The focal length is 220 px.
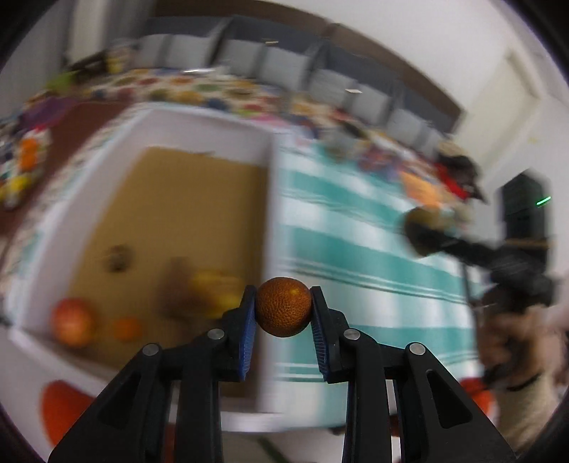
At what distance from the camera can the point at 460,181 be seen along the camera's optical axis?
1143mm

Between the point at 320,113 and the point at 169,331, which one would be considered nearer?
the point at 169,331

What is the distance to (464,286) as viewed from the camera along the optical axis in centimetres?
52.2

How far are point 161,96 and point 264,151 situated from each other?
716 mm

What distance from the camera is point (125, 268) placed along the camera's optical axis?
263 millimetres

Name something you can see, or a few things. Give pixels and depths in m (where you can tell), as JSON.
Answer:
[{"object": "white box", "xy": [269, 199]}, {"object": "small orange fruit", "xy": [283, 306], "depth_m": 0.106}]

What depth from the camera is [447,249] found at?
0.158 metres

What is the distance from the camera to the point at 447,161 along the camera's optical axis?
4.006 ft

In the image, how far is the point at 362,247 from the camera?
45.1cm

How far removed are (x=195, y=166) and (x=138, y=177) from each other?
0.123m

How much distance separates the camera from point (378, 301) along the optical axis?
0.384m

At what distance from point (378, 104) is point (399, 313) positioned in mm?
1346

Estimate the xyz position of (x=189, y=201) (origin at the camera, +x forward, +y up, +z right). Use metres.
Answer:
(0.369, 0.062, -0.166)

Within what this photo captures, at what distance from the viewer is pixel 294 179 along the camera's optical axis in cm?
50.5

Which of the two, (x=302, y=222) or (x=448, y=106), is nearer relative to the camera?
(x=302, y=222)

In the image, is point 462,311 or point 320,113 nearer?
point 462,311

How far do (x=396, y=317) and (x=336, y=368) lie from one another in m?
0.389

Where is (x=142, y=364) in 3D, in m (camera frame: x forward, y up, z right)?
(0.062, -0.050, -0.054)
